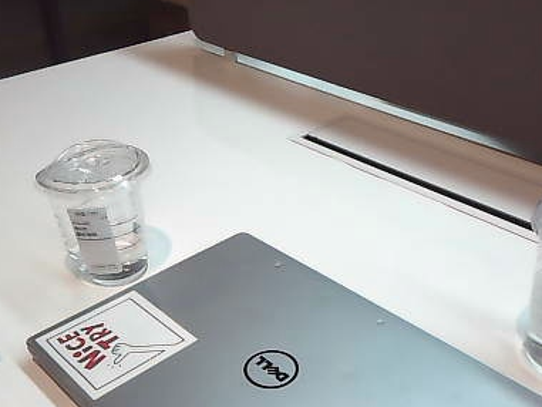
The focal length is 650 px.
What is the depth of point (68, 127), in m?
0.894
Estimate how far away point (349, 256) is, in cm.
62.2
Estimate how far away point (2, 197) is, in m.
0.735
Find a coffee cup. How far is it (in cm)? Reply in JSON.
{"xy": [100, 211], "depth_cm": 53.9}
